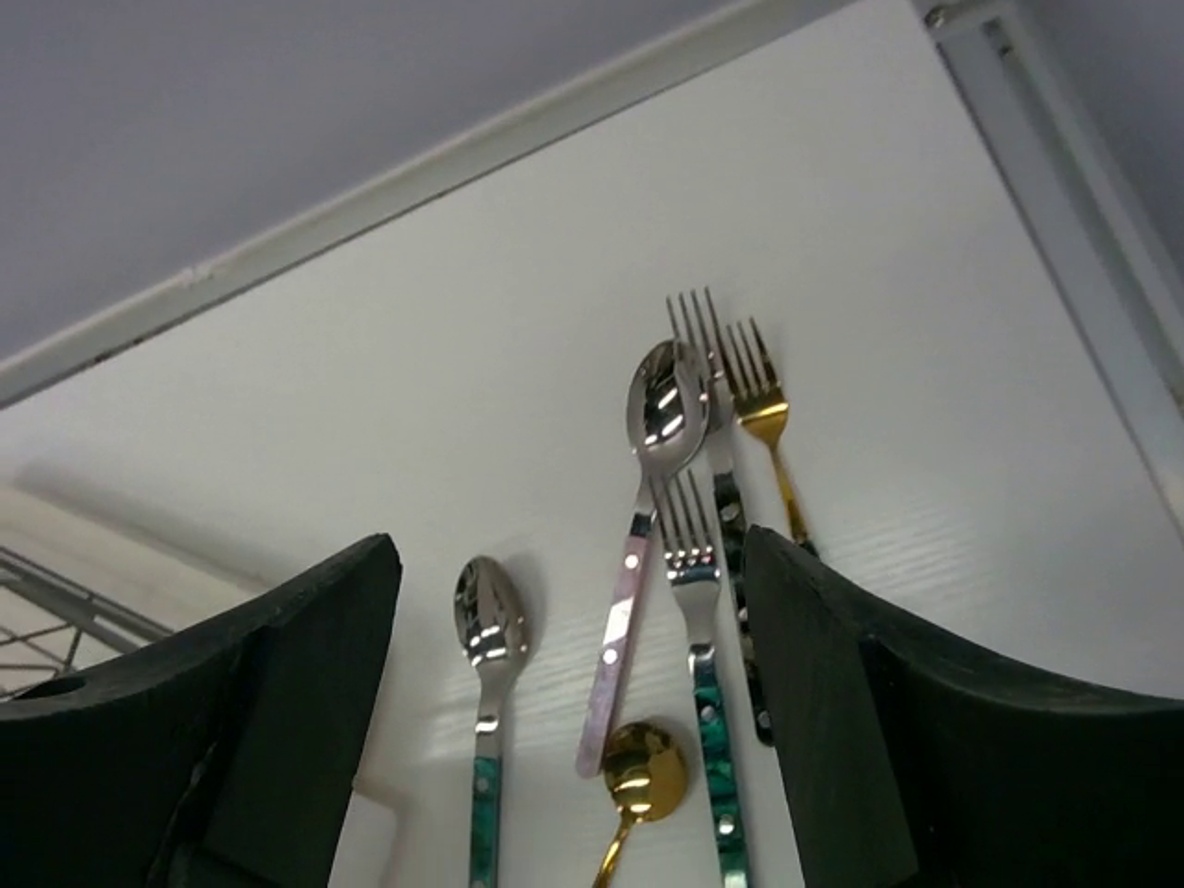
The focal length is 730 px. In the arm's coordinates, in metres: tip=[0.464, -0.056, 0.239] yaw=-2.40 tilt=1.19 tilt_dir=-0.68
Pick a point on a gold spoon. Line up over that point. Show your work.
Gold spoon: pixel (642, 757)
Spot straight below the gripper: (746, 611)
Offset right in the image ~ -0.045 m
Offset up in the image ~ -0.061 m
Image right, in the arm's axes = (cos(yaw), sin(yaw)) = (cos(-2.40), sin(-2.40)) = (-0.737, -0.675)
Image up, in the arm's axes = (-sin(yaw), cos(yaw)) = (0.675, -0.737)
Move = offset right * image right + offset up * image up = -0.045 * (-0.737, -0.675) + (-0.061) * (0.675, -0.737) = (-0.008, 0.075) m
Goal = tip + move = (0.464, -0.056) + (-0.008, 0.075) = (0.456, 0.019) m
Length of the move = sqrt((-0.008)**2 + 0.075**2) = 0.075 m
Lined up before the move (within 0.02 m)? 0.075 >= 0.02, so no
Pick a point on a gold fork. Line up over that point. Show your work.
Gold fork: pixel (759, 398)
Spot straight below the gripper: (746, 611)
Offset right in the image ~ 0.015 m
Offset up in the image ~ 0.098 m
Image right, in the arm's axes = (cos(yaw), sin(yaw)) = (cos(-2.40), sin(-2.40)) = (-0.737, -0.675)
Image up, in the arm's axes = (-sin(yaw), cos(yaw)) = (0.675, -0.737)
Move = offset right * image right + offset up * image up = 0.015 * (-0.737, -0.675) + 0.098 * (0.675, -0.737) = (0.055, -0.082) m
Goal = tip + move = (0.464, -0.056) + (0.055, -0.082) = (0.519, -0.138) m
Length of the move = sqrt(0.055**2 + (-0.082)**2) = 0.099 m
Lined up before the move (within 0.02 m)? 0.099 >= 0.02, so no
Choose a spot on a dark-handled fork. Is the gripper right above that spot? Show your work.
Dark-handled fork: pixel (705, 337)
Spot straight below the gripper: (746, 611)
Offset right in the image ~ -0.008 m
Offset up in the image ~ 0.132 m
Image right, in the arm's axes = (cos(yaw), sin(yaw)) = (cos(-2.40), sin(-2.40)) = (-0.737, -0.675)
Image up, in the arm's axes = (-sin(yaw), cos(yaw)) = (0.675, -0.737)
Move = offset right * image right + offset up * image up = -0.008 * (-0.737, -0.675) + 0.132 * (0.675, -0.737) = (0.095, -0.092) m
Goal = tip + move = (0.464, -0.056) + (0.095, -0.092) = (0.559, -0.148) m
Length of the move = sqrt(0.095**2 + (-0.092)**2) = 0.132 m
Lined up (within 0.02 m)? 0.132 >= 0.02, so no
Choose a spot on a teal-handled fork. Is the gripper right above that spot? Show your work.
Teal-handled fork: pixel (692, 568)
Spot straight below the gripper: (746, 611)
Offset right in the image ~ -0.022 m
Offset up in the image ~ 0.020 m
Image right, in the arm's axes = (cos(yaw), sin(yaw)) = (cos(-2.40), sin(-2.40)) = (-0.737, -0.675)
Image up, in the arm's axes = (-sin(yaw), cos(yaw)) = (0.675, -0.737)
Move = offset right * image right + offset up * image up = -0.022 * (-0.737, -0.675) + 0.020 * (0.675, -0.737) = (0.030, 0.000) m
Goal = tip + move = (0.464, -0.056) + (0.030, 0.000) = (0.494, -0.056) m
Length of the move = sqrt(0.030**2 + 0.000**2) = 0.030 m
Lined up (within 0.02 m)? 0.030 >= 0.02, so no
